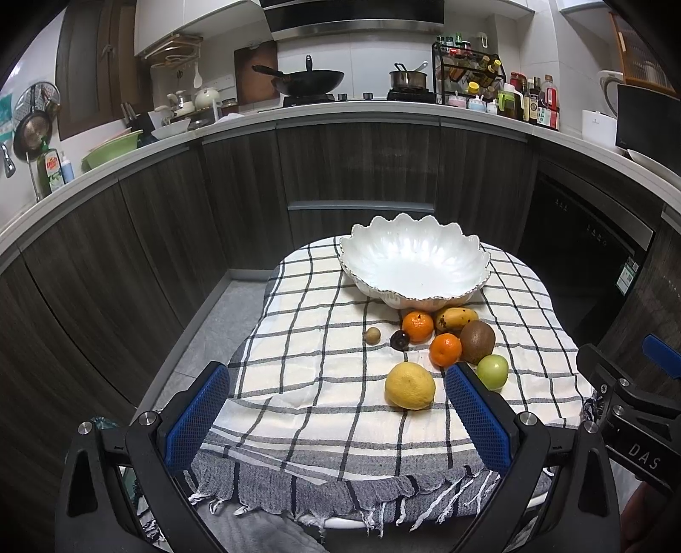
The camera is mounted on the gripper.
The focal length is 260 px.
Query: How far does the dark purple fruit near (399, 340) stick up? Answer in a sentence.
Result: I'd say 2.0 cm.
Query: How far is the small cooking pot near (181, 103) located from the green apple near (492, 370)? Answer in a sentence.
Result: That's roughly 185.4 cm.
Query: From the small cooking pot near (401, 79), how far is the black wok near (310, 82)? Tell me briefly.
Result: ~38.7 cm
